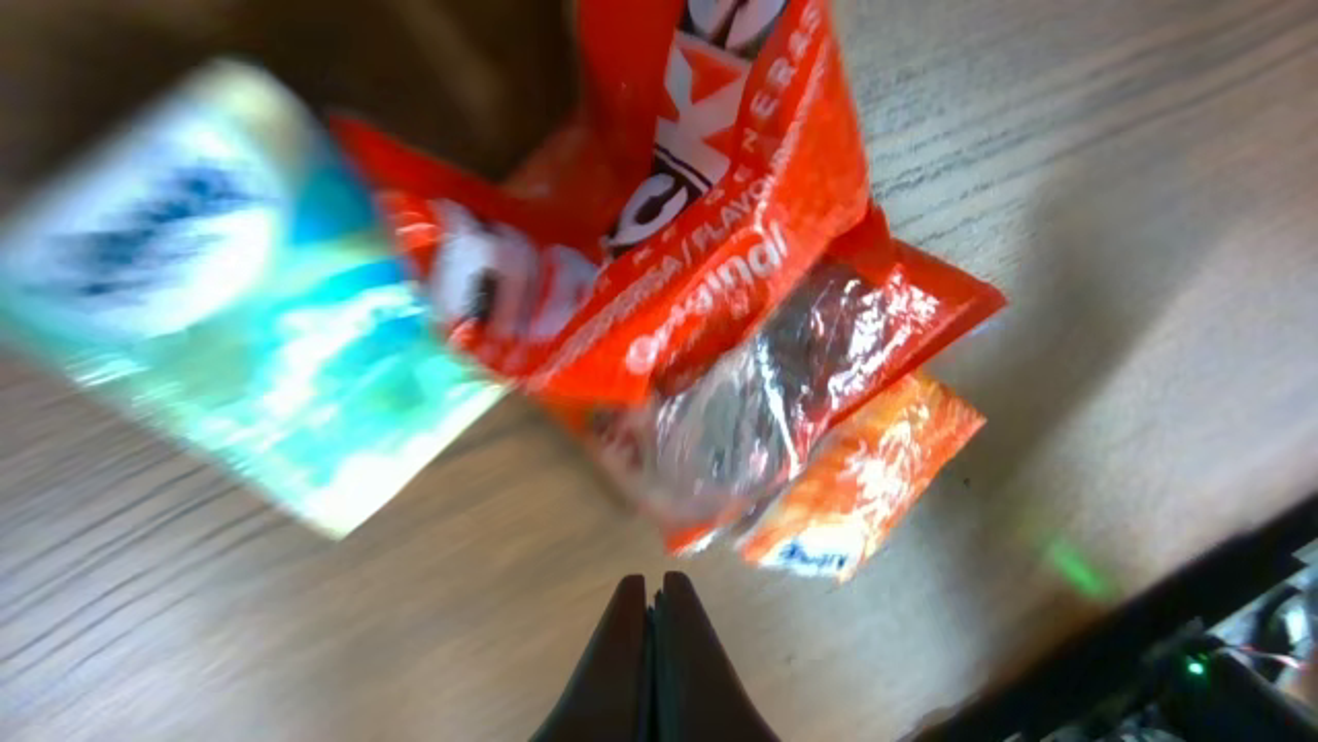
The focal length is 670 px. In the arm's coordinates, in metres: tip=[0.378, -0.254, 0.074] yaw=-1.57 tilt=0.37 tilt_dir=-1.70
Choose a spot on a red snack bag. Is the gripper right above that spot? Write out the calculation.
Red snack bag: pixel (692, 192)
Spot straight below the gripper: (535, 357)
Offset right in the picture ~ 0.018 m
Offset up in the picture ~ 0.050 m
Picture right, in the arm's axes = (cos(yaw), sin(yaw)) = (cos(-1.57), sin(-1.57)) = (0.001, -1.000)
Picture up, in the arm's axes = (-sin(yaw), cos(yaw)) = (1.000, 0.001)
Move = offset right * picture right + offset up * picture up = 0.018 * (0.001, -1.000) + 0.050 * (1.000, 0.001) = (0.050, -0.018) m
New position = tip + move = (0.378, -0.254) + (0.050, -0.018) = (0.428, -0.272) m
Distance to move = sqrt(0.050**2 + (-0.018)**2) = 0.053 m
Lined up (within 0.02 m)? 0.053 >= 0.02, so no
